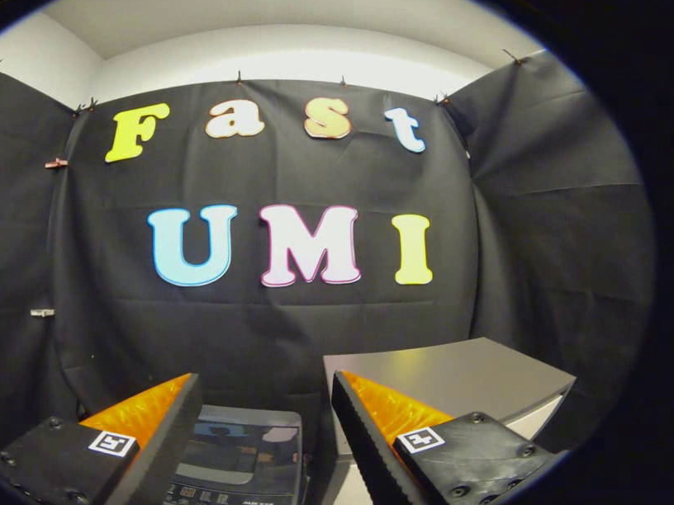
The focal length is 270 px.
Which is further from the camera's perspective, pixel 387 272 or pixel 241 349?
pixel 387 272

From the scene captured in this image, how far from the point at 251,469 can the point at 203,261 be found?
0.723m

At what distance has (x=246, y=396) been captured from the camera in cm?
77.9

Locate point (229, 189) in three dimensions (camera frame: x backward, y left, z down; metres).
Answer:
(-0.871, 0.365, -0.262)

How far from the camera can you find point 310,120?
3.278 ft

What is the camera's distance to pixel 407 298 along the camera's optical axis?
999mm

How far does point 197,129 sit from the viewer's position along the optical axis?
867mm

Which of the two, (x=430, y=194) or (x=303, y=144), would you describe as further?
(x=430, y=194)

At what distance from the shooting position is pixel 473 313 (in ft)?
3.377

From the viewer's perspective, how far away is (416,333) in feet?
3.241

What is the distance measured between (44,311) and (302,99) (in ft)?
4.834

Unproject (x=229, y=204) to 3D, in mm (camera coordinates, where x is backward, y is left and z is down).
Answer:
(-864, 361, -197)

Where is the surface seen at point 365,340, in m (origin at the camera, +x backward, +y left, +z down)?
(-0.934, -0.116, 0.358)

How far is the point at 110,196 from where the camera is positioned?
730 mm

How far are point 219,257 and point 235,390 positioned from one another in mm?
541

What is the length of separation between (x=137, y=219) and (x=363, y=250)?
82.7 centimetres

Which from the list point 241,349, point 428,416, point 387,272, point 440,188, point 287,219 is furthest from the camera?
point 440,188

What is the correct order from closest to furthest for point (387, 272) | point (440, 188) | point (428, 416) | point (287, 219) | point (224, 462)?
point (428, 416) → point (224, 462) → point (287, 219) → point (387, 272) → point (440, 188)

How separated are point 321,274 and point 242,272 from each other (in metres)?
0.269

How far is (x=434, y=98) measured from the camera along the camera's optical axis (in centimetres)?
119.1

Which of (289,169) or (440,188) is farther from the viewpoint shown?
(440,188)

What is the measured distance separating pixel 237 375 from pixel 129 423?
86.4 centimetres

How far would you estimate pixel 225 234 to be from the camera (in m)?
0.847
